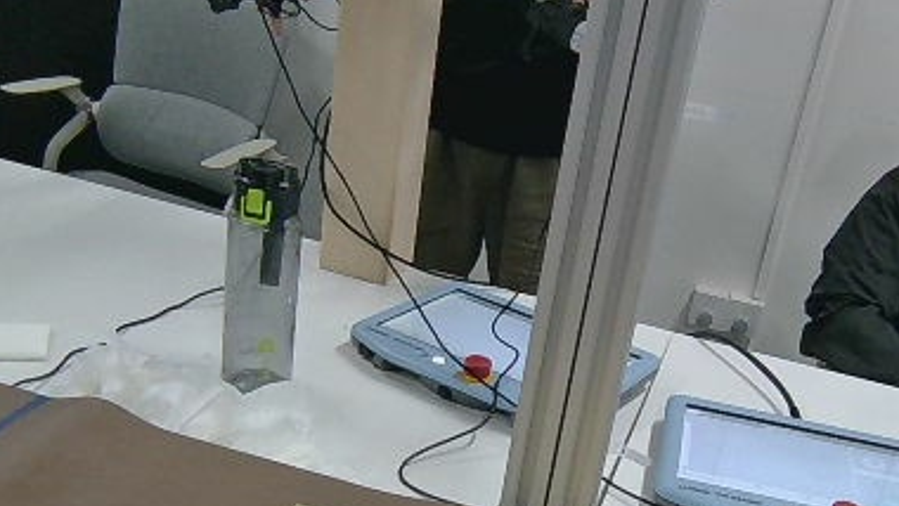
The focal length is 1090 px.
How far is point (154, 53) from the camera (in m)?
2.452
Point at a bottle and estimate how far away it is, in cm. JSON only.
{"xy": [263, 254], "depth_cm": 102.2}
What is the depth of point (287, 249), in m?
1.040
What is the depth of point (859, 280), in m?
1.756
